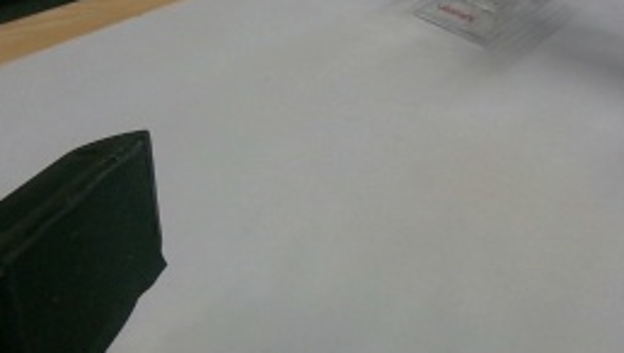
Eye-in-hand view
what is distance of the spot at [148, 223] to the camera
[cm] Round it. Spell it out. nine centimetres
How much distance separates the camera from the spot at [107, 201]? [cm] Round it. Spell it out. eight centimetres
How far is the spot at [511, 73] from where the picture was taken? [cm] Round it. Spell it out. forty-one centimetres
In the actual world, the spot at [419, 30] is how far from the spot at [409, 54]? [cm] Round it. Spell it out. four centimetres
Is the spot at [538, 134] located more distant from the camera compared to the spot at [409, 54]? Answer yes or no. no
